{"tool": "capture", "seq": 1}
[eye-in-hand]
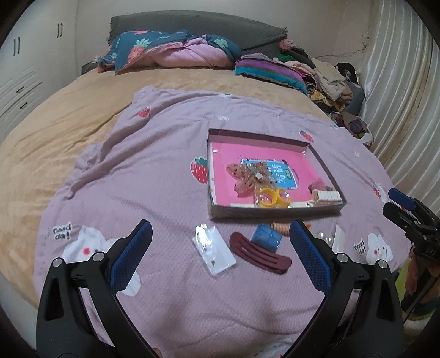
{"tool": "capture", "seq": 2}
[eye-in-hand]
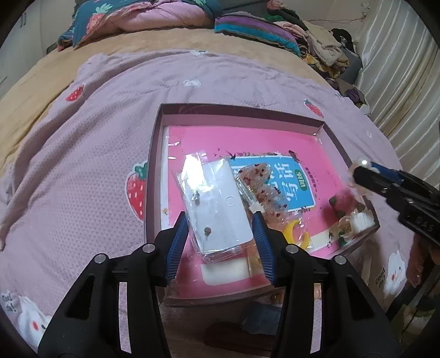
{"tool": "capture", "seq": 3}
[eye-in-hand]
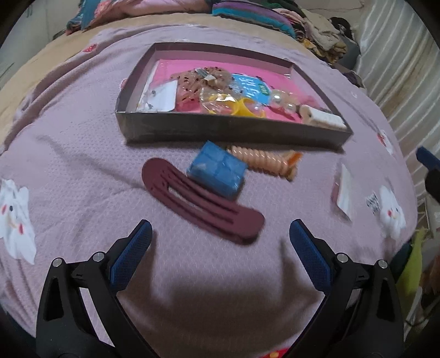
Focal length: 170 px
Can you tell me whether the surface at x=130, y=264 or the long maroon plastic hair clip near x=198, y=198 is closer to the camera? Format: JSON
{"result": "surface at x=130, y=264"}

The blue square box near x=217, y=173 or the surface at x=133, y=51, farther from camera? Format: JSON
{"result": "surface at x=133, y=51"}

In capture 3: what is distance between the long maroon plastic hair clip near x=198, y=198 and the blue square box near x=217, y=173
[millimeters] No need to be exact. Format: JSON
{"result_mm": 25}

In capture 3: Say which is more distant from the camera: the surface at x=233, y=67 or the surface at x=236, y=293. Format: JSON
{"result": "surface at x=233, y=67"}

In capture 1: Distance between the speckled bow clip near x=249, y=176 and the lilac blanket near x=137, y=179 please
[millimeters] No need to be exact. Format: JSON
{"result_mm": 216}

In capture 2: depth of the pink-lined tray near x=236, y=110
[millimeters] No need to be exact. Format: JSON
{"result_mm": 240}

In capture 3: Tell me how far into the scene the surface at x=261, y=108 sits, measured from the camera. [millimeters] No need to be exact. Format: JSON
{"result_mm": 197}

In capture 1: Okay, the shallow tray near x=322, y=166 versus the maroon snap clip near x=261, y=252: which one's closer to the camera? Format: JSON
{"result": "maroon snap clip"}

